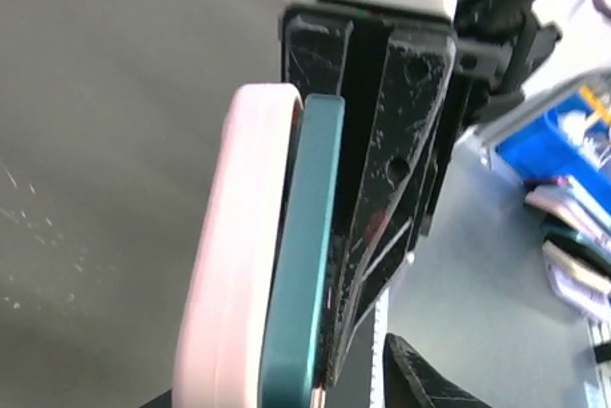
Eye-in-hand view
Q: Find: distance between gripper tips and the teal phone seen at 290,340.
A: 7.5 centimeters
